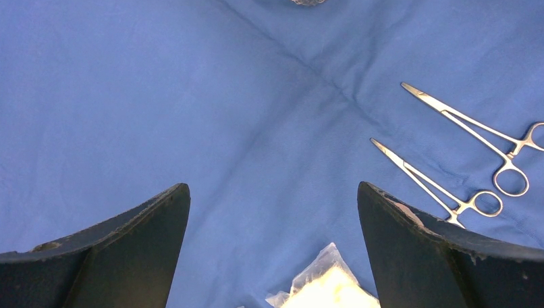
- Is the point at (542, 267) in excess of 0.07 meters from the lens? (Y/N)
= N
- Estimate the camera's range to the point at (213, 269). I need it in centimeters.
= 31.2
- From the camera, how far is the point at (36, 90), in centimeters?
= 33.6
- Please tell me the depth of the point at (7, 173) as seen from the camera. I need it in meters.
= 0.352
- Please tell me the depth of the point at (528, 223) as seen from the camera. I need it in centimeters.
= 25.2
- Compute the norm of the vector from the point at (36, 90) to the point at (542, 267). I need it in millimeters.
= 438
